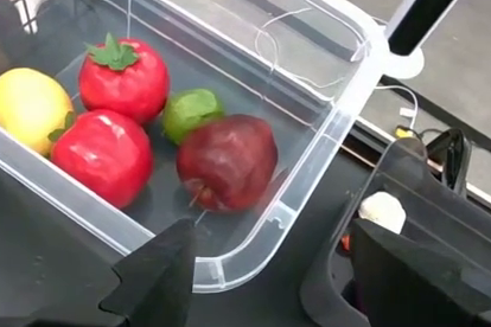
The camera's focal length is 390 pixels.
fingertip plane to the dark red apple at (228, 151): 16.0 cm
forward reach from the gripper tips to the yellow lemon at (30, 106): 16.7 cm
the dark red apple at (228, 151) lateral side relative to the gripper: left
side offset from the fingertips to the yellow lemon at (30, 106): 15.9 cm to the left
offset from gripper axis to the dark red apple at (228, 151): 2.3 cm to the left; 2.4 cm down
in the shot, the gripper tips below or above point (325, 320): above
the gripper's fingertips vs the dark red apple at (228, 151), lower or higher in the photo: lower
